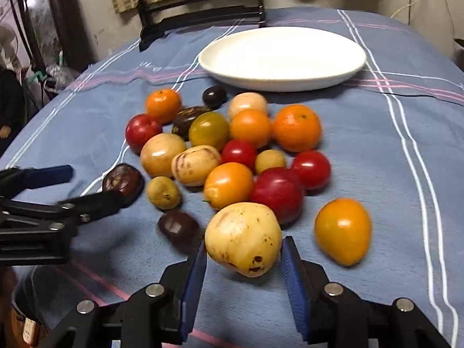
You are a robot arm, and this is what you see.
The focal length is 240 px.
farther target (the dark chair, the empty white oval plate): The dark chair
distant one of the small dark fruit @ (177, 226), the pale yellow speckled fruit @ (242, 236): The small dark fruit
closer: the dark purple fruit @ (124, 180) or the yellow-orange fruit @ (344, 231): The yellow-orange fruit
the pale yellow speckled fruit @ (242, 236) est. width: 3.6cm
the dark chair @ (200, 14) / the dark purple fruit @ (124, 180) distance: 59.0cm
